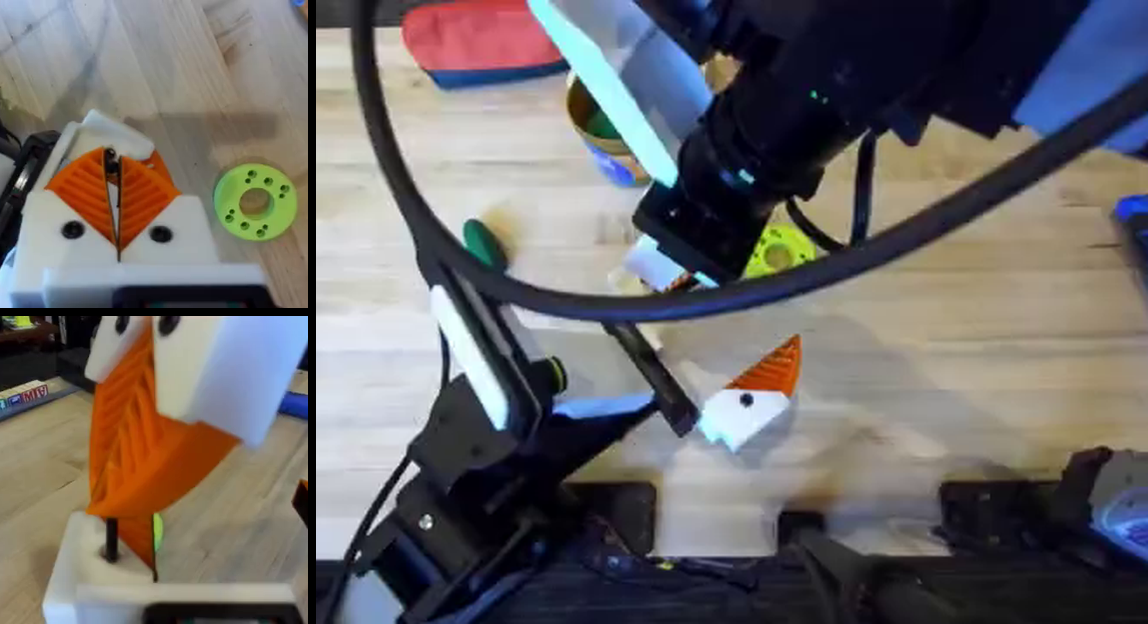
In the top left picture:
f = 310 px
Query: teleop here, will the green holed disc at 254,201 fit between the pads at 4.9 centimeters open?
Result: No
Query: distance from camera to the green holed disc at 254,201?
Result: About 14.6 inches
